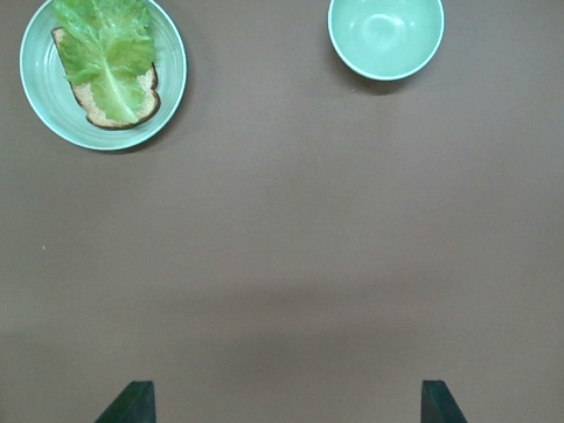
Query: I'd like the distance from the camera to the spot at pixel (x=384, y=261). Give it in millimeters.
Result: about 584 millimetres
Query: I'd like the distance from the camera to the spot at pixel (x=377, y=293). Give it in millimeters.
Result: about 587 millimetres
Query: I'd like the distance from the camera to the spot at pixel (x=382, y=270). Give it in millimeters.
Result: about 585 millimetres
Query: I'd like the distance from the camera to the spot at pixel (x=62, y=228). Give it in millimeters.
Result: about 606 millimetres
Query: I'd like the distance from the camera to the spot at pixel (x=479, y=341). Give it in millimeters.
Result: about 584 millimetres
Query: I'd like the distance from the camera to the spot at pixel (x=140, y=37). Give it in millimeters.
Result: about 558 millimetres
Query: I'd like the distance from the camera to the spot at pixel (x=411, y=9). Give it in millimeters.
Result: about 542 millimetres
